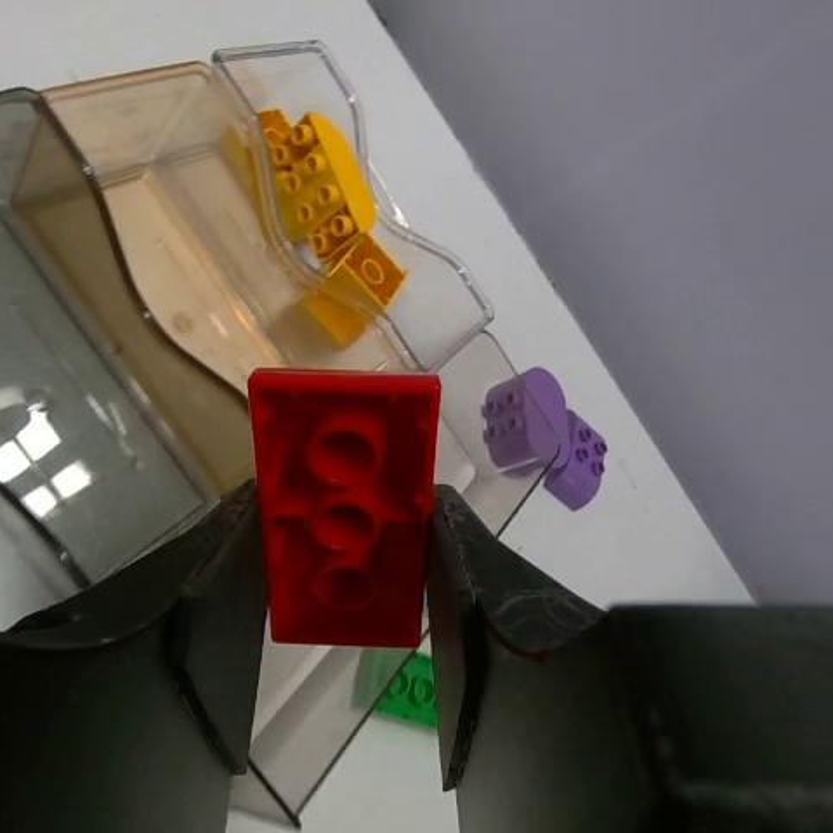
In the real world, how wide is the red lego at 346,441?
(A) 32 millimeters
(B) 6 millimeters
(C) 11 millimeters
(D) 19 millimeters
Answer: A
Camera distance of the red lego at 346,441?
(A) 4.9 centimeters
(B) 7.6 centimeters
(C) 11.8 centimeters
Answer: C
